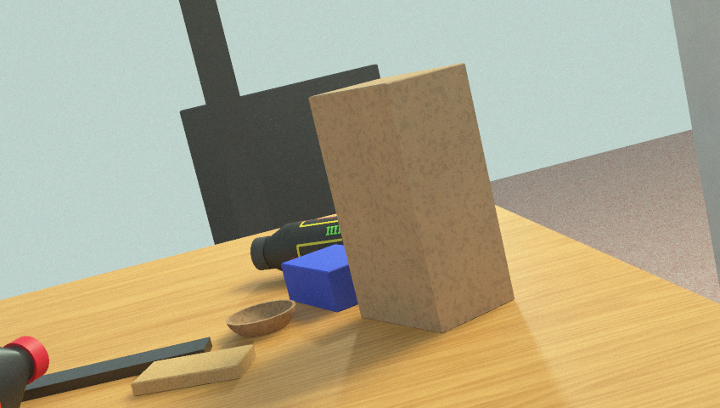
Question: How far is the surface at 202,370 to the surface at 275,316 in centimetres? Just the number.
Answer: 8.4

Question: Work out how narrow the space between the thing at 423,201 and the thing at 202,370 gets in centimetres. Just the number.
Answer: 7.9

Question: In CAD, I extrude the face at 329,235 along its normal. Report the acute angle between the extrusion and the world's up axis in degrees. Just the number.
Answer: 59

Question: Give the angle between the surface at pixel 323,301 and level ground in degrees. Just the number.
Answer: 90

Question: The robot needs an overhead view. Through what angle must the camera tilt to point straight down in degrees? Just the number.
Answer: 81

